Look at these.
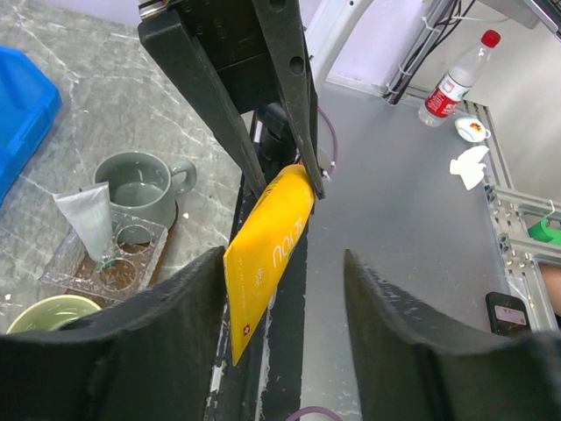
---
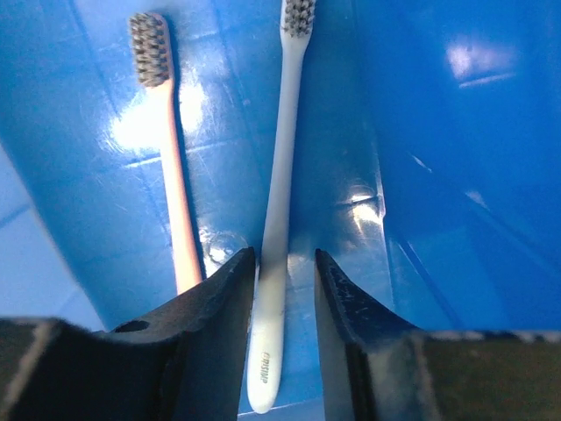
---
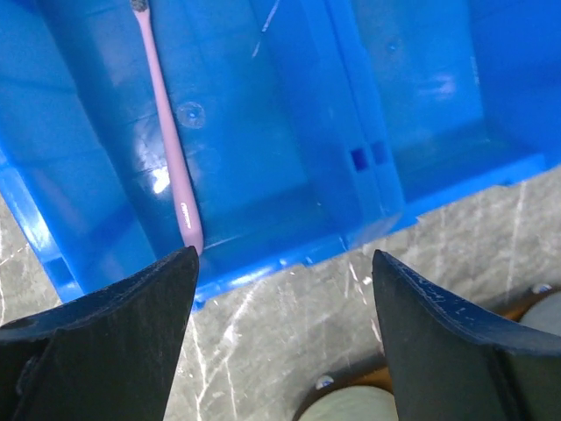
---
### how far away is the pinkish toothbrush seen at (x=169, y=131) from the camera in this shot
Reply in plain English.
That's 25.9 centimetres.

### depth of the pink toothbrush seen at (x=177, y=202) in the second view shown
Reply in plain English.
14.1 centimetres, roughly.

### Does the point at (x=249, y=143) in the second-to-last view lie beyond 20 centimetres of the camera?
No.

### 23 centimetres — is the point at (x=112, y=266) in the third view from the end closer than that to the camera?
No.

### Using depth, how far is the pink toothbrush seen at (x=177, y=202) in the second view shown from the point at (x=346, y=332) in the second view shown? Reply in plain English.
Close to 9.1 centimetres.

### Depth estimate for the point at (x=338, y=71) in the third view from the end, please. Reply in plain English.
Looks like 88.0 centimetres.

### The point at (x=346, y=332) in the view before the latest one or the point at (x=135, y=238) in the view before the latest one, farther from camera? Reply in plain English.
I think the point at (x=135, y=238) in the view before the latest one.

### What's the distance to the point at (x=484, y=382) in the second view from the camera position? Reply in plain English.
3.0 centimetres or so.

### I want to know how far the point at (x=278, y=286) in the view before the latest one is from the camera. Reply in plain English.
Depth: 15.5 centimetres.

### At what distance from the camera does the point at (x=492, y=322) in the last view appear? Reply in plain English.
I'd say 7.8 centimetres.

